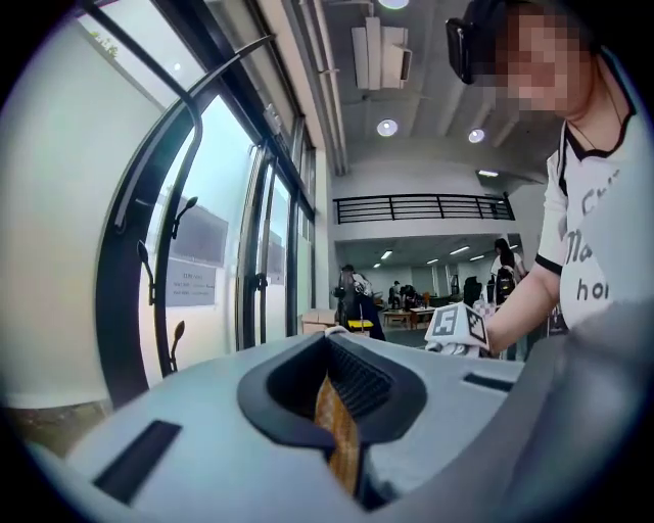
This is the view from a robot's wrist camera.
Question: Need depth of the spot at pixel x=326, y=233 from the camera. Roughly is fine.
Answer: 2.92 m

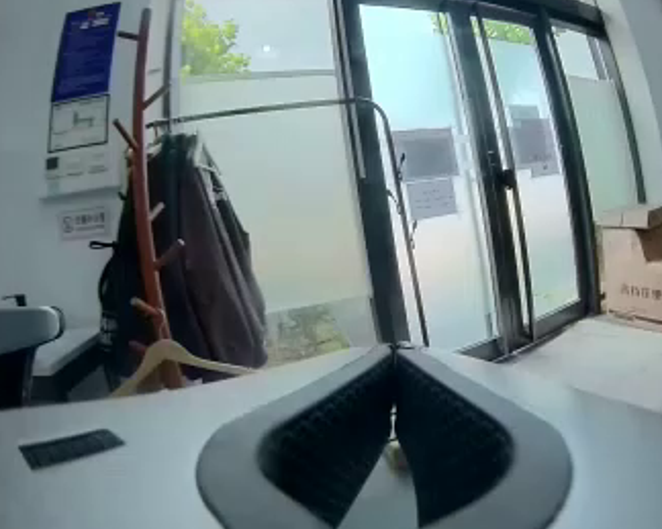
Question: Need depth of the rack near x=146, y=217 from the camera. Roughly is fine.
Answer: 0.72 m

